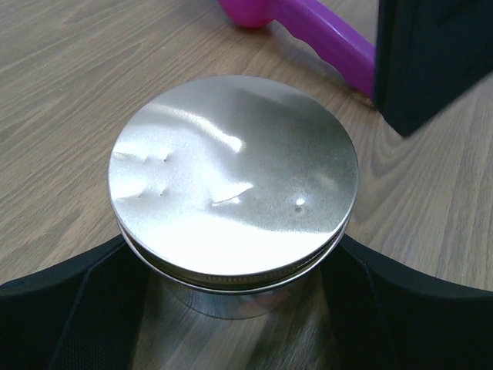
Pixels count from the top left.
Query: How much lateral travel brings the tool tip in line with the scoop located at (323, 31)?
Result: 6.0 cm right
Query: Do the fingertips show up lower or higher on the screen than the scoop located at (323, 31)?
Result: Lower
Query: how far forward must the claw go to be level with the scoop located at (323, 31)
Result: About 14.0 cm
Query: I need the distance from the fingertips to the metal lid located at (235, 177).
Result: About 5.9 cm
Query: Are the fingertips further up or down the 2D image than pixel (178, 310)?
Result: Up
